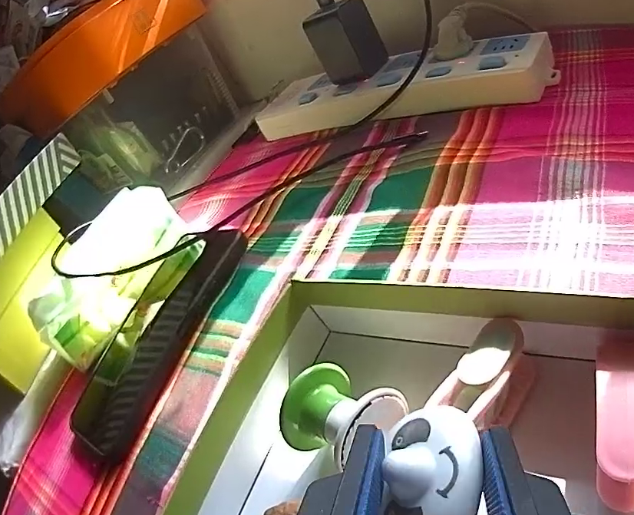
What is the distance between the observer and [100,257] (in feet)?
1.044

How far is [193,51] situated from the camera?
0.495 m

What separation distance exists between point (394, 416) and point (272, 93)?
18.99 inches

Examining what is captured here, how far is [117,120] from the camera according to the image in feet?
1.445

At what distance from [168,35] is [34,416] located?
14.53 inches

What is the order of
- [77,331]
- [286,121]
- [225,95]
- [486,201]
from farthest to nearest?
[225,95] > [286,121] > [77,331] > [486,201]

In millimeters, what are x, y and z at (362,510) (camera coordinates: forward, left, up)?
(83, -7, -49)

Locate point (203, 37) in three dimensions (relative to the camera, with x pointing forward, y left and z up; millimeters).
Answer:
(512, 146, 262)

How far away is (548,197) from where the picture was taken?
20.1cm

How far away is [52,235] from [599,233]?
1.452 feet

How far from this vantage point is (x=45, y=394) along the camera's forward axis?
0.341m

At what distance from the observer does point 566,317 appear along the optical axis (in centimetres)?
12.6

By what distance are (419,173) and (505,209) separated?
6.8cm

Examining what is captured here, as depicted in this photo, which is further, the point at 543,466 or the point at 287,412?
the point at 287,412

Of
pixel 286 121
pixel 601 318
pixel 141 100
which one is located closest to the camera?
pixel 601 318

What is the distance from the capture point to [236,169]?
0.426m

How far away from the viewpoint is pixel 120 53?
1.297ft

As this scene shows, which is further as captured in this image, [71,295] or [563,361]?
[71,295]

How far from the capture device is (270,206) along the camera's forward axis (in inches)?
13.01

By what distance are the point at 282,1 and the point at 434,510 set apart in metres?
0.496

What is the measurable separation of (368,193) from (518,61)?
0.134 metres

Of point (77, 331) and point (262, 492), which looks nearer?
point (262, 492)

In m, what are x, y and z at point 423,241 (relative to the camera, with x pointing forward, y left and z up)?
(0.222, -0.050, 0.008)
